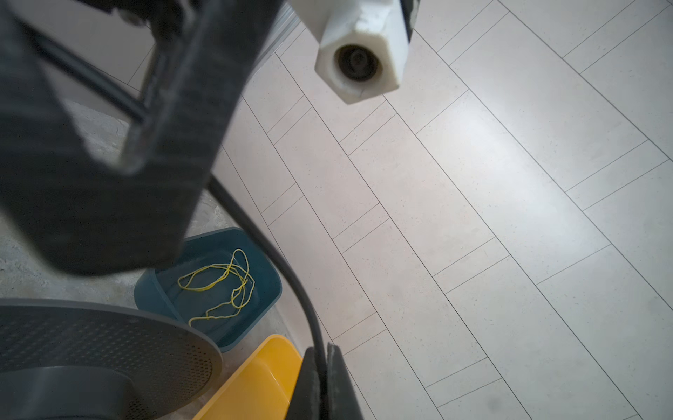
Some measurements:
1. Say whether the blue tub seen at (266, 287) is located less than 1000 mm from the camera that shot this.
Yes.
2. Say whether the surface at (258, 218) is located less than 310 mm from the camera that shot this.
No.
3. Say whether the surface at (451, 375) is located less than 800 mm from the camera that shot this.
Yes.
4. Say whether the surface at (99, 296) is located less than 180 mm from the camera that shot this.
No.
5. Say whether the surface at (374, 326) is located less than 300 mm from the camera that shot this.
No.
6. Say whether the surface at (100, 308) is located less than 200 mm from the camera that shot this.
Yes.
